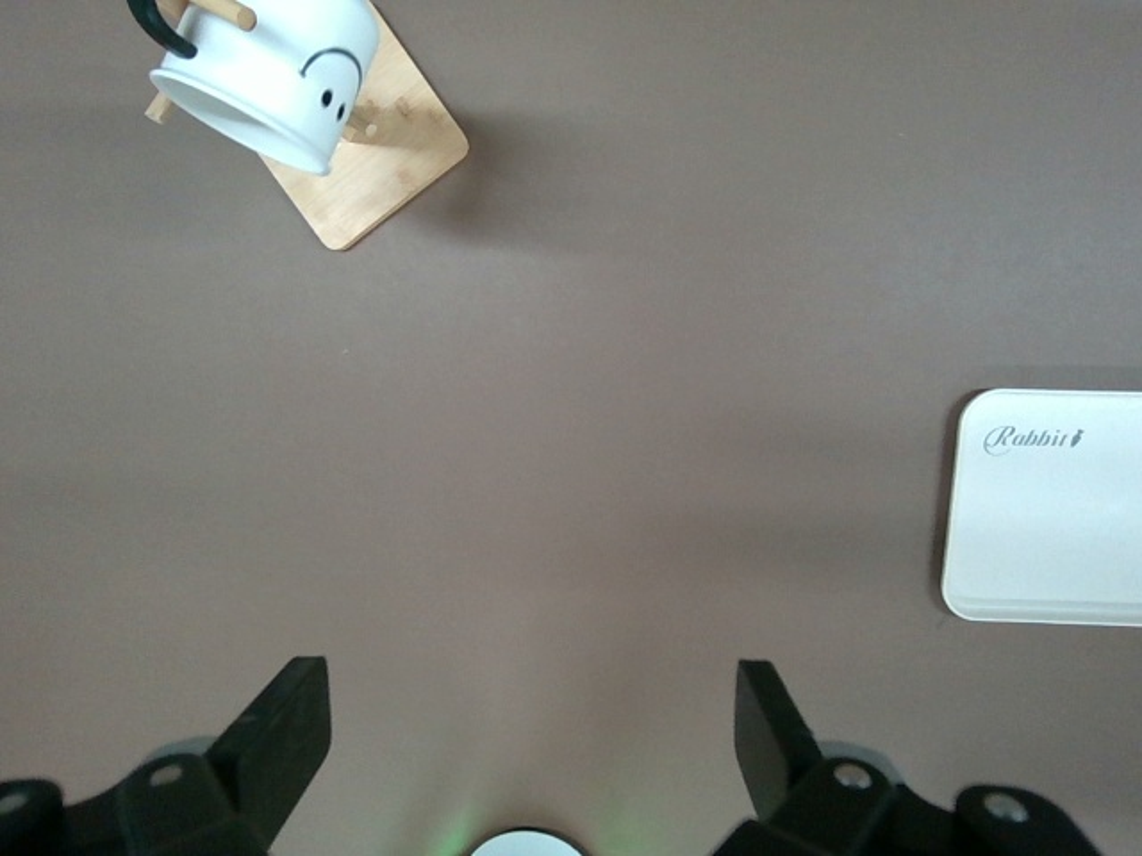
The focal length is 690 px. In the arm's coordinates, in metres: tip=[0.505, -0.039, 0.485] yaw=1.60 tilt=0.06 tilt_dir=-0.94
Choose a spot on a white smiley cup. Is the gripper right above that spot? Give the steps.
White smiley cup: pixel (275, 84)
Where the gripper would land: (593, 437)
Offset right in the picture ≈ -0.145 m
Offset up in the picture ≈ 0.213 m
Picture right, in the arm's axes = (cos(yaw), sin(yaw)) = (cos(1.60), sin(1.60)) = (-0.029, 1.000)
Picture up, in the arm's axes = (-sin(yaw), cos(yaw)) = (-1.000, -0.029)
Move = offset right × picture right + offset up × picture up = -0.145 × (-0.029, 1.000) + 0.213 × (-1.000, -0.029) = (-0.209, -0.151) m
Target = tip + move = (0.505, -0.039) + (-0.209, -0.151) = (0.296, -0.190) m
Length of the move = √((-0.209)² + (-0.151)²) = 0.258 m
Lined up (within 0.02 m)? 0.258 ≥ 0.02, so no
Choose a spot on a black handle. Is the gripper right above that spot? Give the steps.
Black handle: pixel (172, 43)
Where the gripper would land: (593, 437)
Offset right in the picture ≈ -0.182 m
Offset up in the picture ≈ 0.225 m
Picture right, in the arm's axes = (cos(yaw), sin(yaw)) = (cos(1.60), sin(1.60)) = (-0.029, 1.000)
Picture up, in the arm's axes = (-sin(yaw), cos(yaw)) = (-1.000, -0.029)
Move = offset right × picture right + offset up × picture up = -0.182 × (-0.029, 1.000) + 0.225 × (-1.000, -0.029) = (-0.220, -0.189) m
Target = tip + move = (0.505, -0.039) + (-0.220, -0.189) = (0.285, -0.228) m
Length of the move = √((-0.220)² + (-0.189)²) = 0.290 m
Lined up (within 0.02 m)? 0.290 ≥ 0.02, so no
